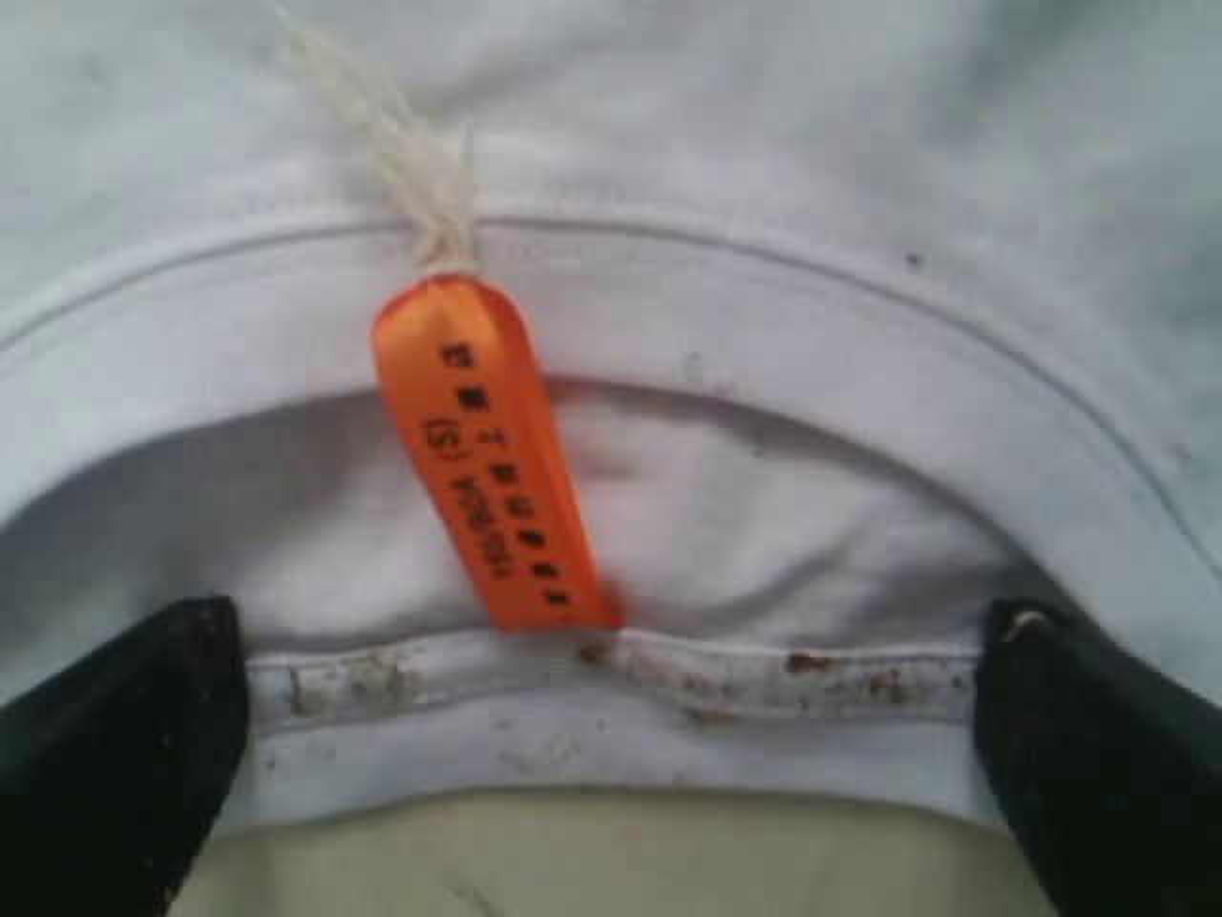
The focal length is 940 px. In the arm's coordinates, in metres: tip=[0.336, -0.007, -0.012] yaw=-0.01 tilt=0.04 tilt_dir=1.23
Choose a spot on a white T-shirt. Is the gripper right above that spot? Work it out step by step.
White T-shirt: pixel (863, 272)
Where the gripper would land: (620, 666)
Error right in the image: about 0.028 m
Error up in the image: about 0.049 m
Image right, in the arm's axes = (cos(yaw), sin(yaw)) = (cos(-0.01), sin(-0.01)) = (1.000, -0.010)
Image up, in the arm's axes = (-sin(yaw), cos(yaw)) = (0.010, 1.000)
Move = error right * image right + error up * image up = 0.028 * (1.000, -0.010) + 0.049 * (0.010, 1.000) = (0.028, 0.049) m
Target = tip + move = (0.336, -0.007) + (0.028, 0.049) = (0.364, 0.042) m
Length of the move = sqrt(0.028^2 + 0.049^2) = 0.056 m
Lined up (within 0.02 m)? 0.056 >= 0.02, so no
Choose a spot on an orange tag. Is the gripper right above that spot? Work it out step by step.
Orange tag: pixel (464, 392)
Where the gripper would land: (620, 666)
Error right in the image: about -0.015 m
Error up in the image: about 0.040 m
Image right, in the arm's axes = (cos(yaw), sin(yaw)) = (cos(-0.01), sin(-0.01)) = (1.000, -0.010)
Image up, in the arm's axes = (-sin(yaw), cos(yaw)) = (0.010, 1.000)
Move = error right * image right + error up * image up = -0.015 * (1.000, -0.010) + 0.040 * (0.010, 1.000) = (-0.015, 0.040) m
Target = tip + move = (0.336, -0.007) + (-0.015, 0.040) = (0.321, 0.033) m
Length of the move = sqrt((-0.015)^2 + 0.040^2) = 0.043 m
Lined up (within 0.02 m)? 0.043 >= 0.02, so no
